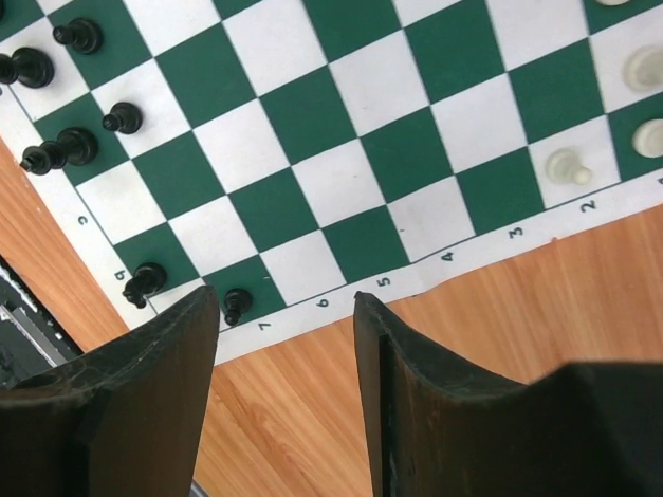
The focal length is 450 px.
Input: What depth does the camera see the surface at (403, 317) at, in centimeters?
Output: Around 26.8 cm.
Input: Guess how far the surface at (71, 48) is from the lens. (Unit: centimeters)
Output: Around 20.6 cm.
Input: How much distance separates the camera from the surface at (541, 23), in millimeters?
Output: Around 206 mm.
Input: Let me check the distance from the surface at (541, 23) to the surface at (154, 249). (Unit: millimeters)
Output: Around 221 mm.
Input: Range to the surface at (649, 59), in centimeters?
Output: Around 20.9 cm.
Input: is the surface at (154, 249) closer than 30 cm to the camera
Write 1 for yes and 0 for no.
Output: 1
